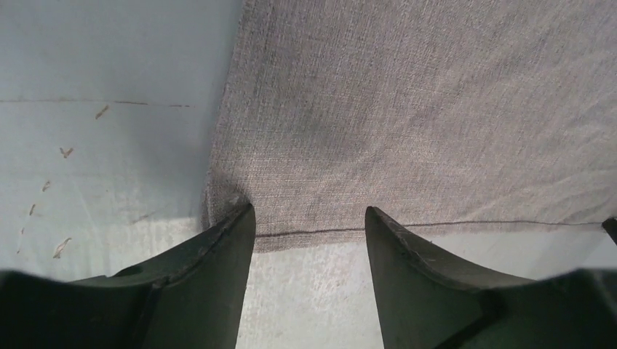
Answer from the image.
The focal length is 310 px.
Operator: Compared with point (224, 246), is point (360, 289) farther from the camera?
Robot: yes
Operator: Depth check: is point (508, 178) in front of point (233, 194) from the camera's point of view?
Robot: no
Operator: How far off is point (134, 273) from point (233, 194)? Reply in plain English.
Robot: They're about 7.5 cm apart.
Operator: Point (307, 216) or point (49, 134): which one is nearer the camera? Reply in plain English.
Robot: Point (49, 134) is in front.
Operator: What is the distance between the camera and point (134, 273)? Reply in plain English.
Robot: 7.1 cm, roughly.
